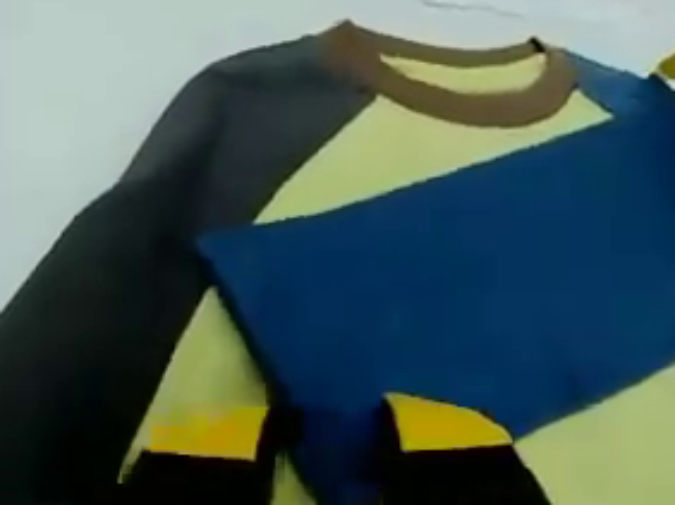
What's the distance from my viewpoint to point (611, 39)?
(A) 12.1 inches (B) 5.7 inches
A
Hey, which is nearer the camera, point (599, 465) or point (511, 207)?
(A) point (599, 465) (B) point (511, 207)
A
Point (199, 41) or point (108, 238), which one's closer?
(A) point (199, 41) (B) point (108, 238)
B
